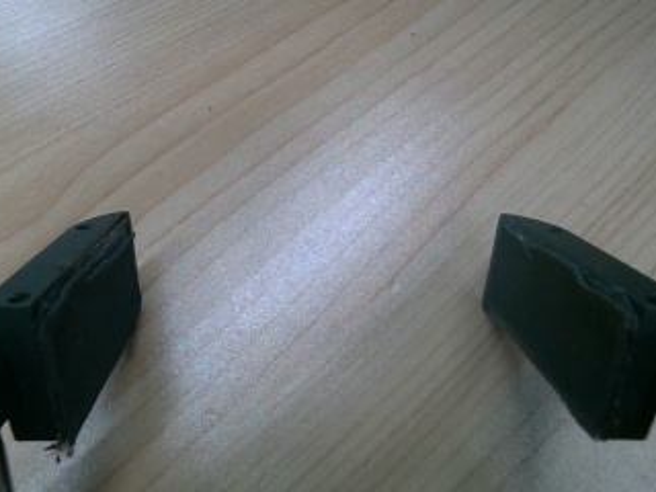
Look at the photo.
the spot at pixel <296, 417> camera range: 9 centimetres.
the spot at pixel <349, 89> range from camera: 13 centimetres.
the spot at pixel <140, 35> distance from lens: 13 centimetres.
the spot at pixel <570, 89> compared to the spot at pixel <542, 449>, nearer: The spot at pixel <542, 449>.
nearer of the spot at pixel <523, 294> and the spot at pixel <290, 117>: The spot at pixel <523, 294>.
